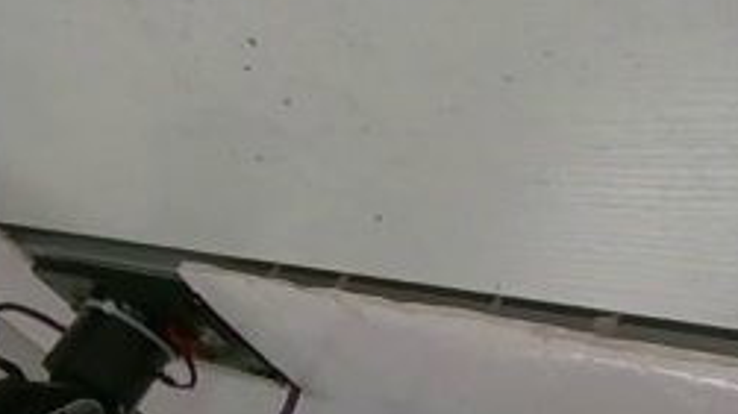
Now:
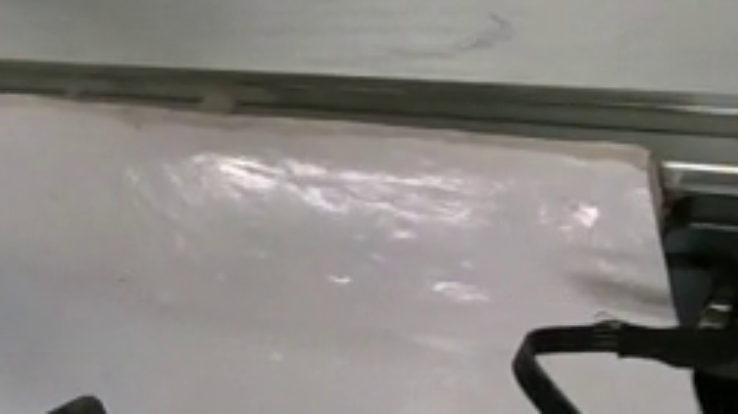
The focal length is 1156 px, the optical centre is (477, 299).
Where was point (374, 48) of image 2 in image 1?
[721, 311]
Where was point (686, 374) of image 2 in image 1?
out of view
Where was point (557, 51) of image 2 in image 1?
out of view
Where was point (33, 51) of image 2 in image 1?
[469, 286]
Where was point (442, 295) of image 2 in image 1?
out of view
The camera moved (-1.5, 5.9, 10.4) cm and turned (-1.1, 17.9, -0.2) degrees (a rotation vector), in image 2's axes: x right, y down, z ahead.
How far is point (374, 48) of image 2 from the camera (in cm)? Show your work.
Match in image 1: (721, 311)
Lens distortion: small
With the camera's turn undone = (721, 311) rotated by (1.1, -17.9, 0.2) degrees = (356, 289)
Parallax in y = 289 - 48 = 241 px
Pixels from centre = 289 - 299 = -10 px
Depth = (focal length × move down - pixels from centre × move ahead) / parallax = (1156 × 5.9 - (-10) × 10.4) / 241 = (6820.4 - (-104)) / 241 = 6924.4 / 241 = 28.7 cm
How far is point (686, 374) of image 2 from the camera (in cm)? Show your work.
Match in image 1: out of view, so can't triangulate
Depth by eye ≈ 35.8 cm
